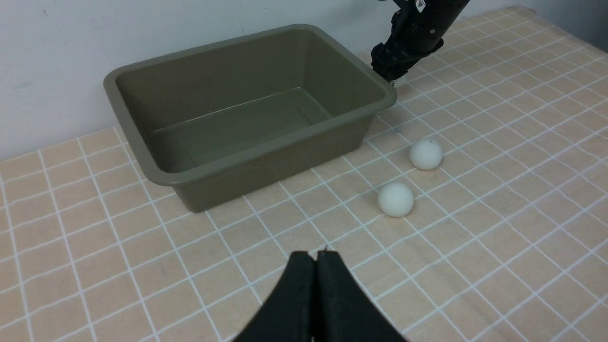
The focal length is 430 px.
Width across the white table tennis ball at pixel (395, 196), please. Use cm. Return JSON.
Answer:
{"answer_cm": 3.9}
